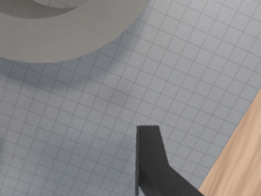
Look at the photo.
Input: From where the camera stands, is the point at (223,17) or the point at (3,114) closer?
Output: point at (223,17)
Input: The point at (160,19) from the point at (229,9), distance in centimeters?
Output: 4
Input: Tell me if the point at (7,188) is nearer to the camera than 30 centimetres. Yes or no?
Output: yes
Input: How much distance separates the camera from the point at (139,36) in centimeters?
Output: 17
